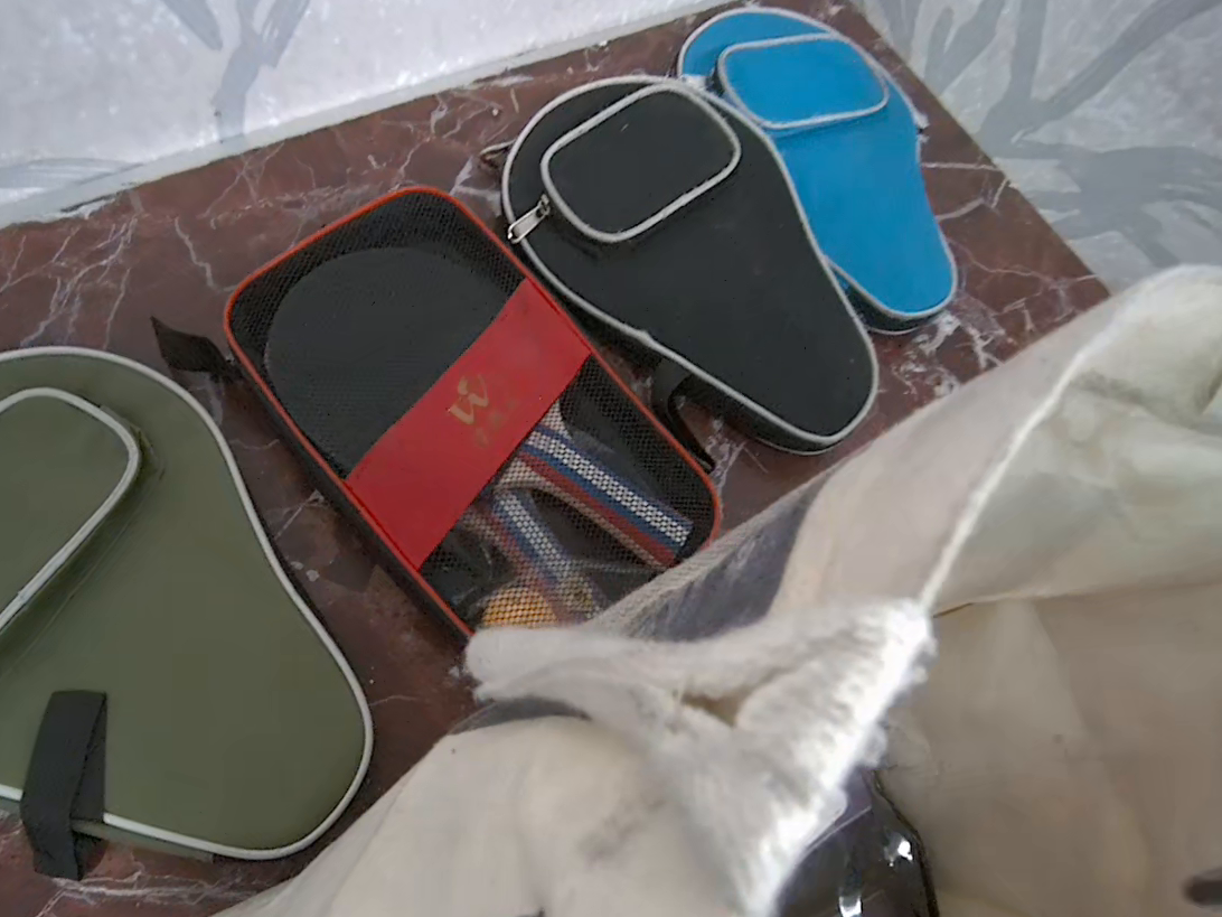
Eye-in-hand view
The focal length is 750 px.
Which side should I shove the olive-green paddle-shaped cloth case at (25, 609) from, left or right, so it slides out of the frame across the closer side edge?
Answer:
Right
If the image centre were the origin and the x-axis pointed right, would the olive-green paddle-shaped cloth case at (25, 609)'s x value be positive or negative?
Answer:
Negative
